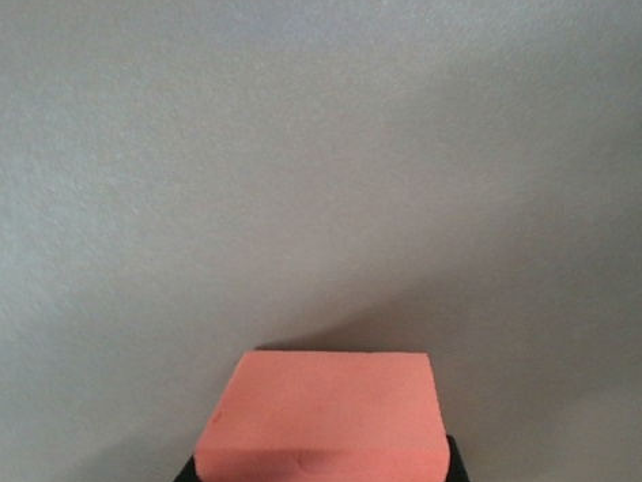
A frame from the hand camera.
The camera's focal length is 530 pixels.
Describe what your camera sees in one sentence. A reddish-orange block sits at the bottom edge of the view, with small dark parts at its sides, against a plain grey surface with soft shadows.
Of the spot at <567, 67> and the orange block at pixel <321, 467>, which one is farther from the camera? the spot at <567, 67>
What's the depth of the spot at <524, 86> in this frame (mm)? 157mm
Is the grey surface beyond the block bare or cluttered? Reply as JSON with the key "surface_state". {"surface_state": "bare"}
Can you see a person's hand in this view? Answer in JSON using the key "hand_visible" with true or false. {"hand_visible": false}
